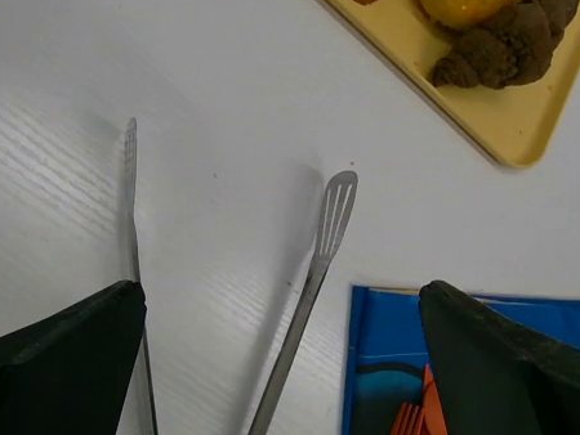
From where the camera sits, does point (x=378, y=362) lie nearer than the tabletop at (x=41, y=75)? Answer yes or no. no
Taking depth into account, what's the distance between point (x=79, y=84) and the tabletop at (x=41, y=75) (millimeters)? 18
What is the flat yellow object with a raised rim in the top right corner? A yellow tray
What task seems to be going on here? The gripper seems to be about to pick up or sort items on the table.
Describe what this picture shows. A robot's or hand-held gripper's view looks down on a white surface with two long metal utensils, a yellow tray holding brown and orange items, and a blue container with orange items in it.
